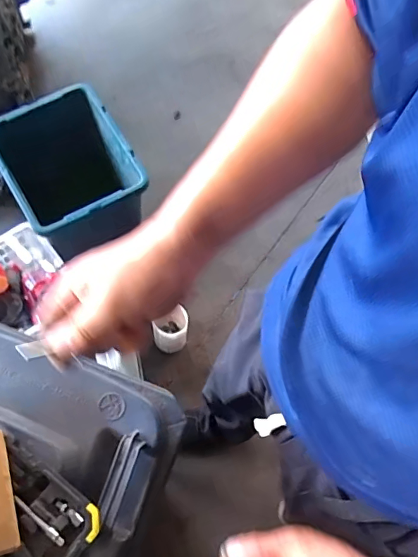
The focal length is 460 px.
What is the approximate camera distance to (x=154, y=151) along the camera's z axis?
1850 millimetres

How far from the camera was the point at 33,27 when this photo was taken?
1943 mm

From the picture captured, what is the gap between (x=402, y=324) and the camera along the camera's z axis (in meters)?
0.270

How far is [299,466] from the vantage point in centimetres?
58.7

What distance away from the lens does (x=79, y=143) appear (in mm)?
1487

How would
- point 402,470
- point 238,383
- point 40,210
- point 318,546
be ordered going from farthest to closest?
point 40,210 → point 238,383 → point 318,546 → point 402,470

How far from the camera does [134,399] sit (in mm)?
613

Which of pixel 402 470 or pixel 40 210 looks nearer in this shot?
pixel 402 470

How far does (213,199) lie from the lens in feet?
1.190

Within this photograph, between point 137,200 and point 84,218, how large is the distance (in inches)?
6.23

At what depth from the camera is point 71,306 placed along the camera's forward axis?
36.1cm

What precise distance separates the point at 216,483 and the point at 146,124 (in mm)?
1304

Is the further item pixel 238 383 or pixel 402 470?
pixel 238 383

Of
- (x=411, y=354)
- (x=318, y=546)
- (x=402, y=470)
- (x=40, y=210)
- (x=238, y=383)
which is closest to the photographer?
(x=411, y=354)

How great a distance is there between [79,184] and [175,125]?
1.668 feet

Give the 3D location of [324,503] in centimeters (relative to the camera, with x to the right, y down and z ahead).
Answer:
(14.7, 28.6, 55.1)

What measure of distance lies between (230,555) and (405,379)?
0.212 meters

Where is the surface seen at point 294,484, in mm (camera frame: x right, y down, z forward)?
(120, 285, 603)

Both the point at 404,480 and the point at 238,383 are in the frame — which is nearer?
the point at 404,480

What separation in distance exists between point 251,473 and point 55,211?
1033mm

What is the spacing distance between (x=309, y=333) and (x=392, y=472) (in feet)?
0.375

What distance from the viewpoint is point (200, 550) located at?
1135 mm

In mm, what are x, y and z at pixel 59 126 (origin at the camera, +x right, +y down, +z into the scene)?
(-458, -448, 1467)
